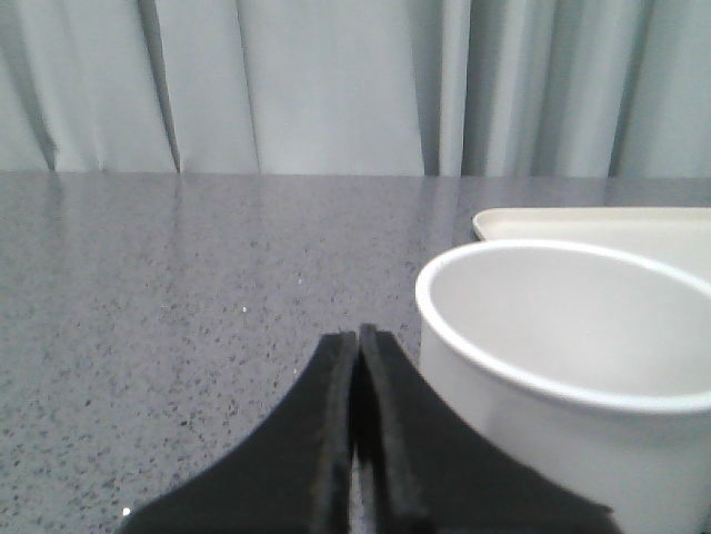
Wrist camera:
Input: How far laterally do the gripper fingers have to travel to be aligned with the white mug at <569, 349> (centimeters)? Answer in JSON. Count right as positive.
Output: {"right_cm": 8.2}
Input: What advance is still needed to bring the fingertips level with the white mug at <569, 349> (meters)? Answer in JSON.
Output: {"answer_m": 0.082}
